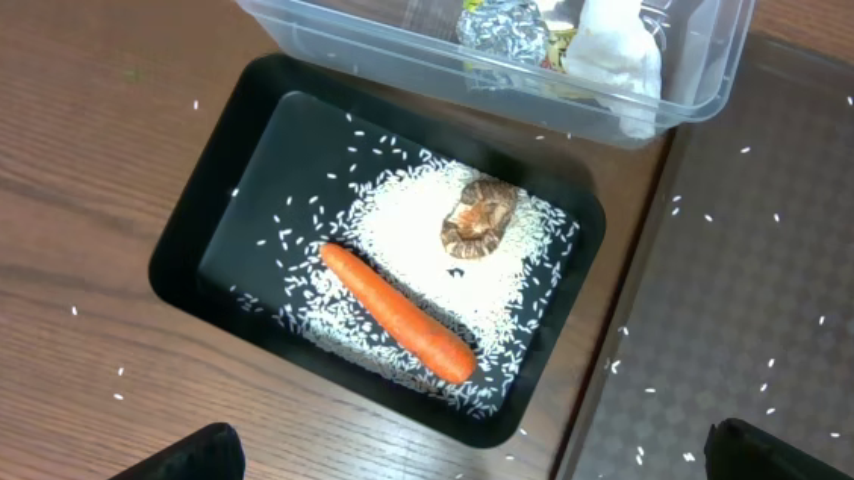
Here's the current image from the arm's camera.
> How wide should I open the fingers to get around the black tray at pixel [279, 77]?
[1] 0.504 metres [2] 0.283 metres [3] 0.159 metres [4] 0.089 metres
2
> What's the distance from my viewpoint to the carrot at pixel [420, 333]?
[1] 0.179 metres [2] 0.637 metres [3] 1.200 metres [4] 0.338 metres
4
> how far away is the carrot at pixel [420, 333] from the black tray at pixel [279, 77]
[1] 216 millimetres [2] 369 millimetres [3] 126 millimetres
1
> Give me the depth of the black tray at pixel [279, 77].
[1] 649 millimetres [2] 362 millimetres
2
